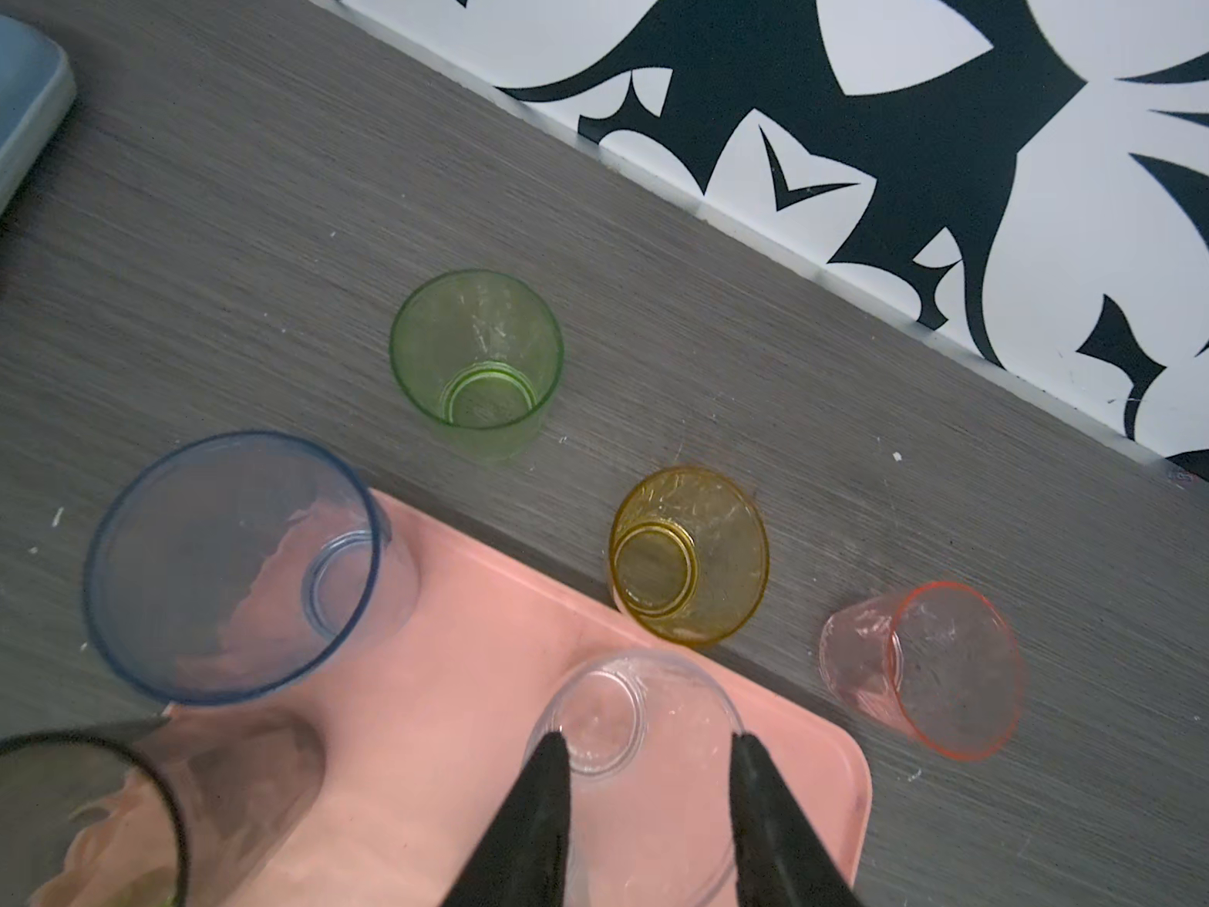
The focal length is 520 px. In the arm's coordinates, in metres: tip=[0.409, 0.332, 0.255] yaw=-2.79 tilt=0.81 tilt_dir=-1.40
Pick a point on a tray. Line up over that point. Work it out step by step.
Tray: at (426, 713)
Going straight down, the gripper lands at: (579, 683)
Offset right in the image ≈ -0.085 m
Offset up in the image ≈ -0.012 m
Image right, in the arm's axes = (cos(yaw), sin(yaw)) = (cos(-2.79), sin(-2.79)) = (-0.939, -0.344)
Image up, in the arm's axes = (-sin(yaw), cos(yaw)) = (0.344, -0.939)
Move = offset right * image right + offset up * image up = -0.085 * (-0.939, -0.344) + (-0.012) * (0.344, -0.939) = (0.076, 0.041) m
New position = tip + move = (0.409, 0.332) + (0.076, 0.041) = (0.485, 0.373) m
Length of the move = sqrt(0.076^2 + 0.041^2) = 0.086 m
Lined up to begin with (within 0.02 m)? 0.086 >= 0.02, so no
